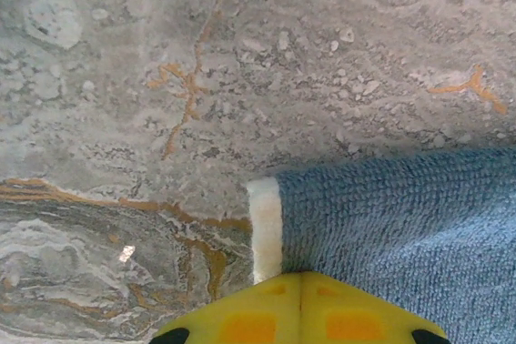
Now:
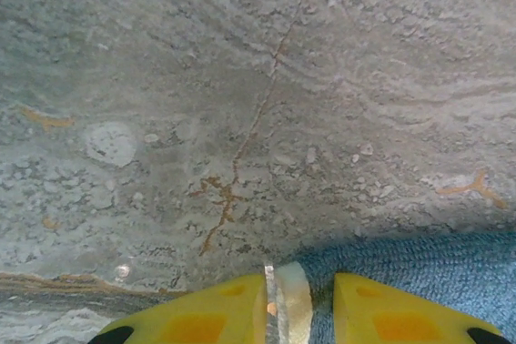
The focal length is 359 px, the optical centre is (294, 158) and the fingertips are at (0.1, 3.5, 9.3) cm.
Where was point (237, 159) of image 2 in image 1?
[199, 43]
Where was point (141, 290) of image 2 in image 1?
[98, 200]
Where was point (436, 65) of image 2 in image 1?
out of view
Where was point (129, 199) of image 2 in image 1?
[78, 89]
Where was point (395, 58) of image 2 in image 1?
out of view
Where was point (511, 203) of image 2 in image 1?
[513, 108]
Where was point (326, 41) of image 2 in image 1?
out of view
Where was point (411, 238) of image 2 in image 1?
[405, 154]
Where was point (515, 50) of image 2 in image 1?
out of view
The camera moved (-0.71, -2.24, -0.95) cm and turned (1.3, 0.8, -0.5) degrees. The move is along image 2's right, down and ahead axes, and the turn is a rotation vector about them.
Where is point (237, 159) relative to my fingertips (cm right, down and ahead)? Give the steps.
Same point in image 1: (199, 43)
Lens distortion: small
Without the rotation = (199, 43) rotated by (-1.3, -0.8, 0.5) degrees = (195, 51)
Parallax in y = 51 − 159 = -108 px
Pixels from centre = 51 − 158 = -107 px
Depth = (focal length × move down − pixels from centre × move ahead) / parallax = (359 × (-2.24) − (-107) × (-0.95)) / (-108) = (-804.16 − 101.65) / (-108) = -905.81 / (-108) = 8.4 cm
Right of the camera = (x − centre x) × depth / focal length = (237 − 294) × 8.4 / 359 = -1.3 cm
Down from the camera = (y − centre y) × depth / focal length = (159 − 158) × 8.4 / 359 = 0.0 cm
Offset = (right, down, depth) − fingertips = (-1.3, 0.0, 8.4) − (0.1, 3.5, 9.3) = (-1.4, -3.5, -0.9) cm
Between the fingers? no
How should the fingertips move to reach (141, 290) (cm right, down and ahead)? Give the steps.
Same point in image 1: (98, 200)
Lens distortion: small
Without the rotation = (98, 200) rotated by (-1.3, -0.8, 0.5) degrees = (90, 207)
Parallax in y = 207 − 290 = -83 px
Pixels from centre = 207 − 158 = 49 px
Depth = (focal length × move down − pixels from centre × move ahead) / parallax = (359 × (-2.24) − 49 × (-0.95)) / (-83) = (-804.16 − (-46.55)) / (-83) = -757.61 / (-83) = 9.1 cm
Right of the camera = (x − centre x) × depth / focal length = (141 − 294) × 9.1 / 359 = -3.9 cm
Down from the camera = (y − centre y) × depth / focal length = (290 − 158) × 9.1 / 359 = 3.3 cm
Offset = (right, down, depth) − fingertips = (-3.9, 3.3, 9.1) − (0.1, 3.5, 9.3) = (-4.0, -0.2, -0.2) cm
Between the fingers? maybe
